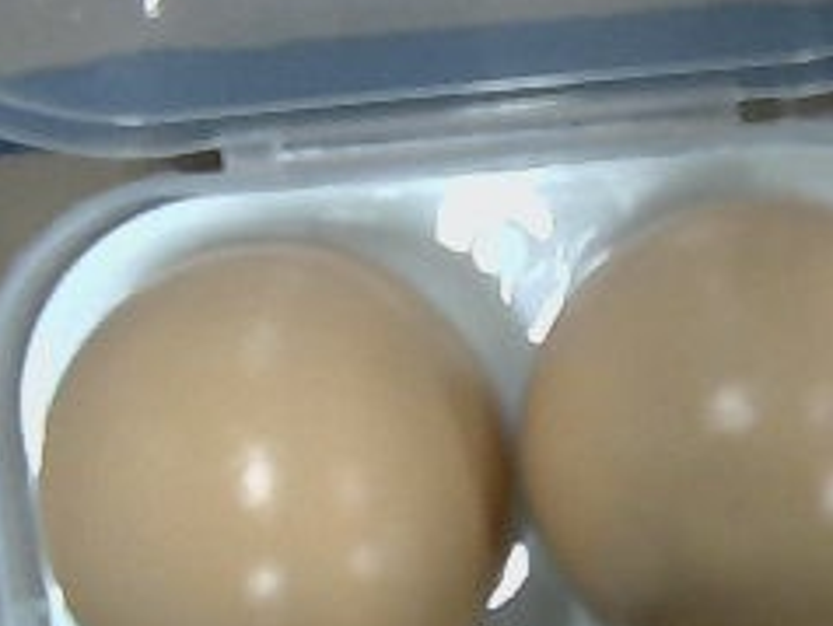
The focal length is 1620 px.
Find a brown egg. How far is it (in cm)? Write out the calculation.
Position in the image: (274, 491)
Opposite edges: (46, 545), (498, 432)
Apparent size = √((498 - 46)² + (545 - 432)²) = 466 px
Actual size ≈ 4.0 cm
Distance = focal length × actual size / apparent size = 1620 × 4.0 / 466 = 13.9 cm
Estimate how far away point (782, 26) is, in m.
0.181
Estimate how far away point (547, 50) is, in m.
0.182
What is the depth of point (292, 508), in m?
0.134
